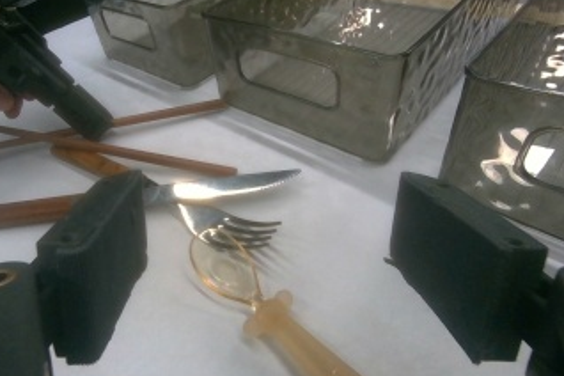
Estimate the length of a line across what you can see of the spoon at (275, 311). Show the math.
True size ~ 2.7 cm
Edge pixels: (250, 334), (291, 298)
Size in the image = sqrt((291 - 250)**2 + (334 - 298)**2) = 55 px
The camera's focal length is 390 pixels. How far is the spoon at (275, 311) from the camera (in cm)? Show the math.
Depth = focal length * true size / size in the image = 390 * 2.7 / 55 = 19.1 cm
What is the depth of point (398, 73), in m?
0.205
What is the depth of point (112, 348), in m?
0.182
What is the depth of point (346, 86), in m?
0.226
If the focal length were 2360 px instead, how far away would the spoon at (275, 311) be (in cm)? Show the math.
Depth = focal length * true size / size in the image = 2360 * 2.7 / 55 = 115.9 cm
